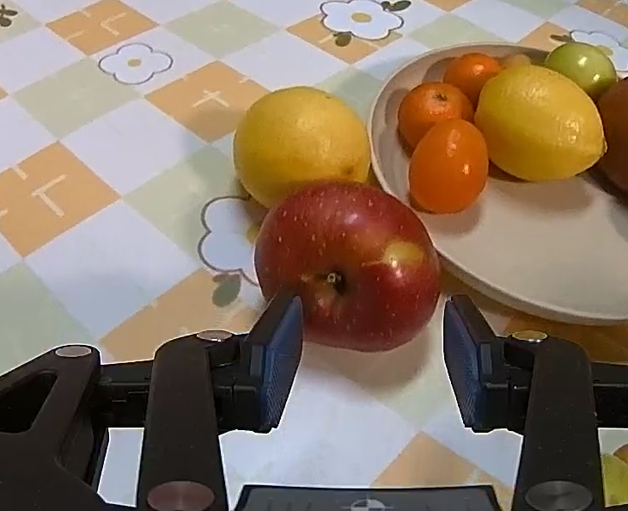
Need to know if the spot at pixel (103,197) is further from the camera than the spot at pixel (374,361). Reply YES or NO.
YES

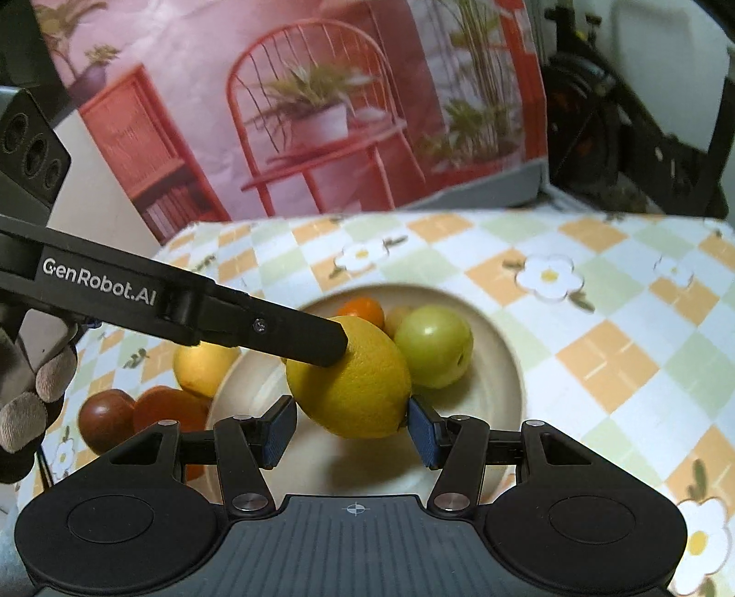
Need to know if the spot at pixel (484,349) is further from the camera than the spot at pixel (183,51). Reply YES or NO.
NO

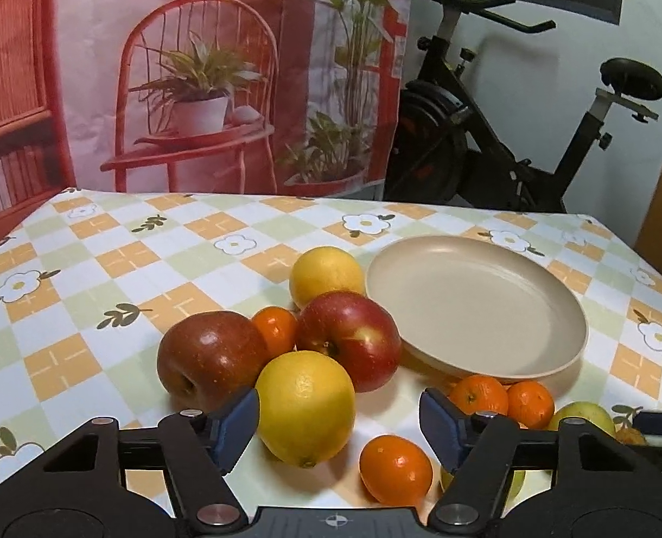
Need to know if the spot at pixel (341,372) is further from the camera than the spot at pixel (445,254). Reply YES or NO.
NO

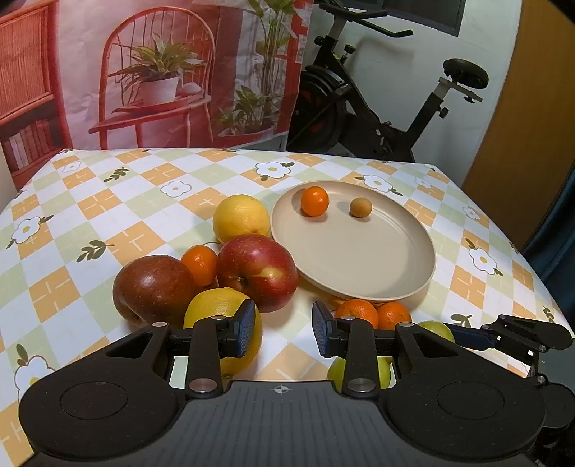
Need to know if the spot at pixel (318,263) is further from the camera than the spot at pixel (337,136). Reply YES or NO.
NO

